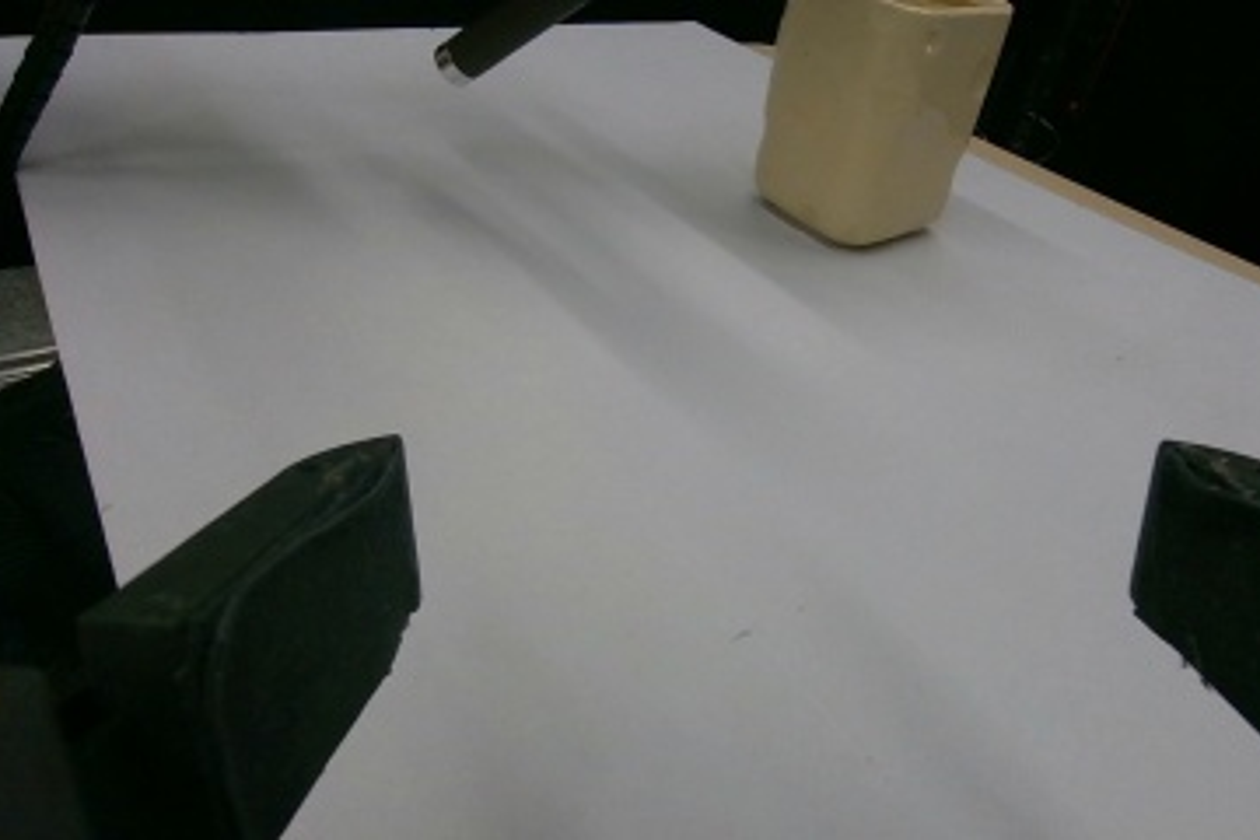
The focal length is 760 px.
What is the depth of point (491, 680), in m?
0.173
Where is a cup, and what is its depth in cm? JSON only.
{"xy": [876, 106], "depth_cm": 32.4}
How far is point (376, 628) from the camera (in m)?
0.079
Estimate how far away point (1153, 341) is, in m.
0.341
